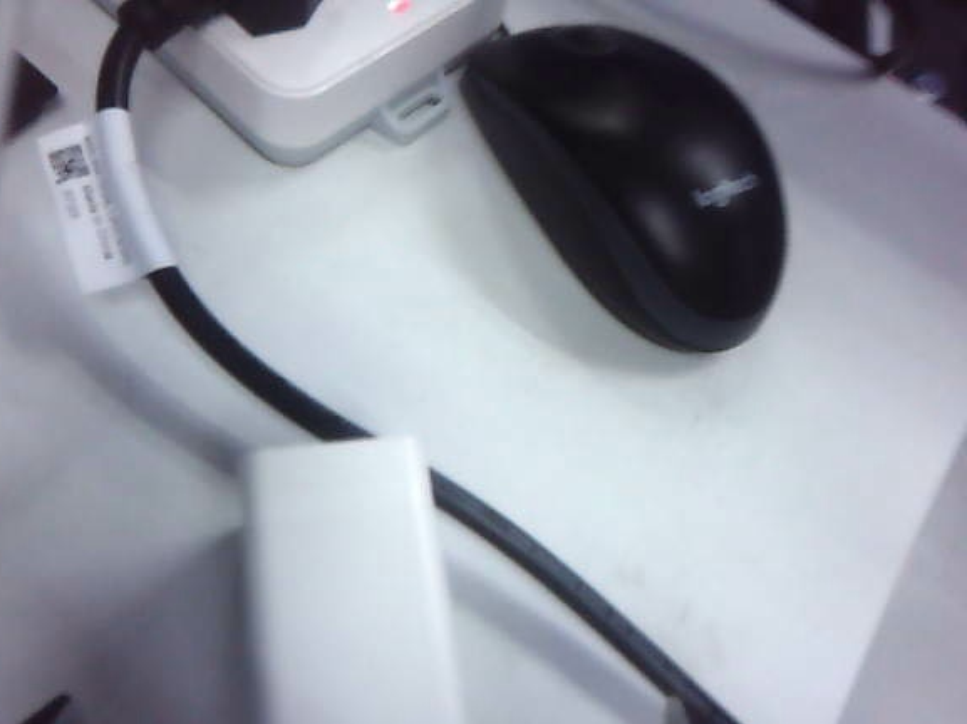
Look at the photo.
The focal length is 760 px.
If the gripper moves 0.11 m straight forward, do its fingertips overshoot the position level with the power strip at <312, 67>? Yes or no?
No
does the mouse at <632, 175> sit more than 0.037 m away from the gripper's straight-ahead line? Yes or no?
Yes
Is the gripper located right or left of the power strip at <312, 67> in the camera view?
Right
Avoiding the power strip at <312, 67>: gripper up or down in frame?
Down
